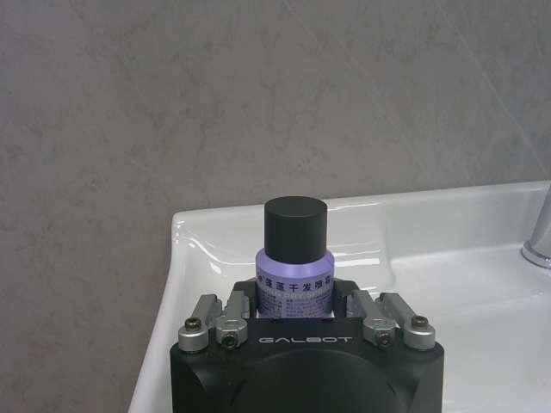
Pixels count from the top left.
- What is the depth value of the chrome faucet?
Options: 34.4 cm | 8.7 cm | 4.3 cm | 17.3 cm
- 34.4 cm
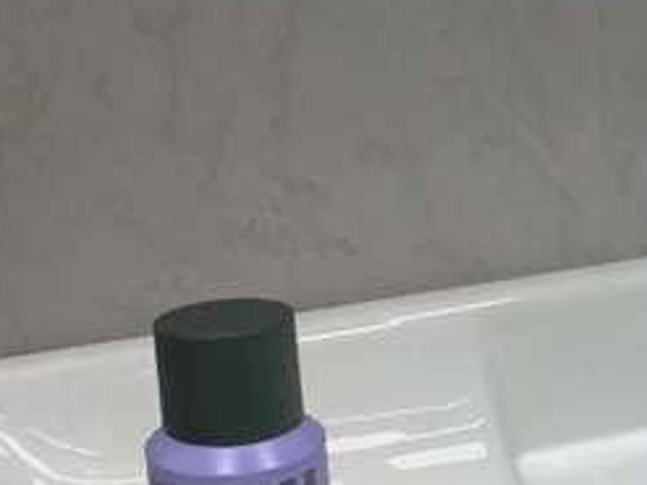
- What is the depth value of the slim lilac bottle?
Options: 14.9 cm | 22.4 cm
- 22.4 cm
